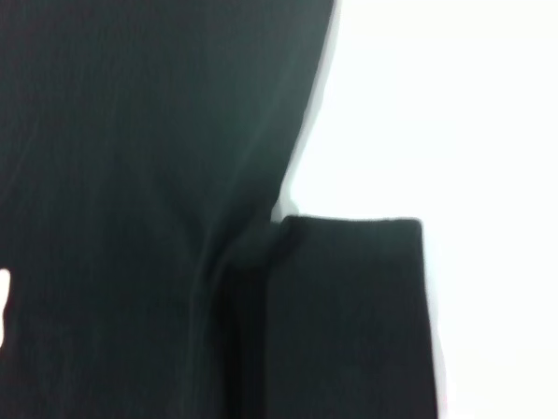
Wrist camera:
- Is pixel (526, 371) or is pixel (37, 341) the farther one from the camera?
- pixel (37, 341)
- Relative to the camera, is pixel (507, 290) nearer than pixel (340, 15)? Reply YES or NO.
- YES
- Depth reading at pixel (317, 99)?
- 281 mm
